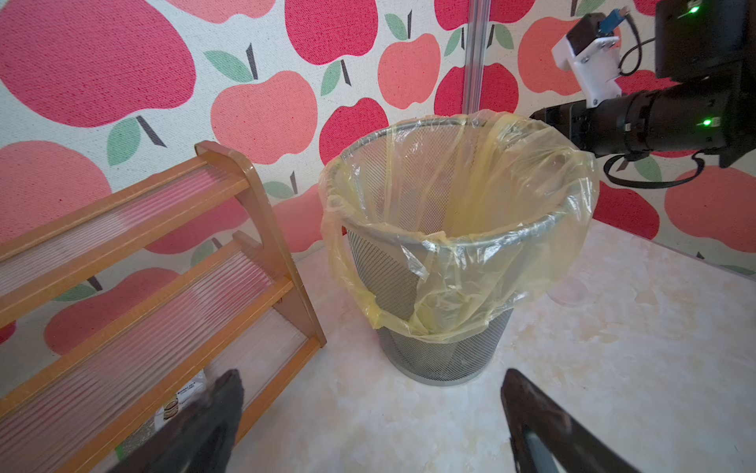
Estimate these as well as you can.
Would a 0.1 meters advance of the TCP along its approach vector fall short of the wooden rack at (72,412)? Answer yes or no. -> No.
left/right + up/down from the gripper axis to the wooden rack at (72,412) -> Left: 0.282 meters, down: 0.166 meters.
